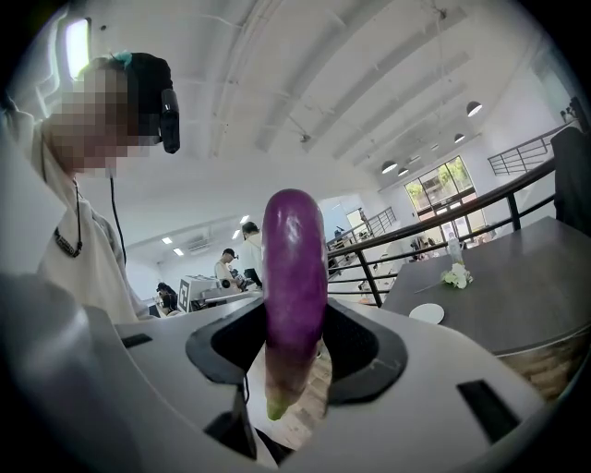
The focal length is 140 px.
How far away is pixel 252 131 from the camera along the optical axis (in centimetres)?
232.9

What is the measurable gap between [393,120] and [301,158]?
3.22 meters

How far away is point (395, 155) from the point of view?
499.7cm

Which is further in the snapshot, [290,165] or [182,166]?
[290,165]

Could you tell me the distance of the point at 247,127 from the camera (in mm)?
2195

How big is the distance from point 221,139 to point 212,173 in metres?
0.62

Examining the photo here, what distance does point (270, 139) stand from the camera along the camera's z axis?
8.671ft

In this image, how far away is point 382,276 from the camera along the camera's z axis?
1.22 m

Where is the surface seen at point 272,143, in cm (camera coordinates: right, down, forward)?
(-48.7, -193.3, 271.2)

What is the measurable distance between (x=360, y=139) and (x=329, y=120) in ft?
4.44

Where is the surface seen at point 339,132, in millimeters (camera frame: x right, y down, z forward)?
(1256, -2857, 3386)

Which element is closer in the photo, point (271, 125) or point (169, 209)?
point (169, 209)

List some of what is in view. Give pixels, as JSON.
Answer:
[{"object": "table", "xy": [518, 296]}, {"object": "eggplant", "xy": [293, 296]}]

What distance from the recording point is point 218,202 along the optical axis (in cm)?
217.0

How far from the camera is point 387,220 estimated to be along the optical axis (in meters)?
6.03

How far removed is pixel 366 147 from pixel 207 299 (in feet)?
18.86

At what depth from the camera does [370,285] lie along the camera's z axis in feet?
4.38

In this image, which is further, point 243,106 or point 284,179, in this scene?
point 284,179
